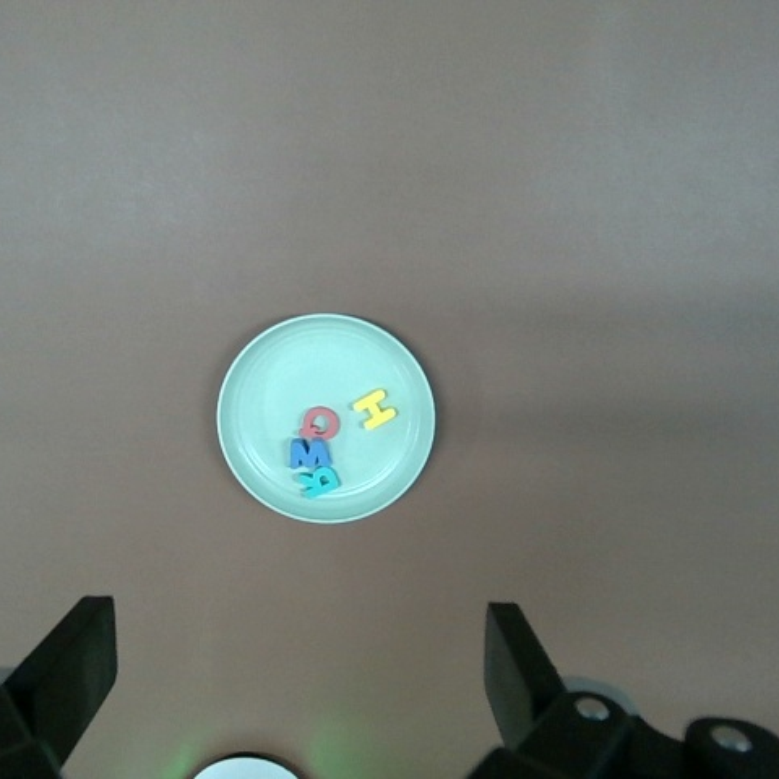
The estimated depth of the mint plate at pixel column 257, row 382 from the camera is 58.8 centimetres.
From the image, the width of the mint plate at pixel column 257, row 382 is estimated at 20.1 centimetres.
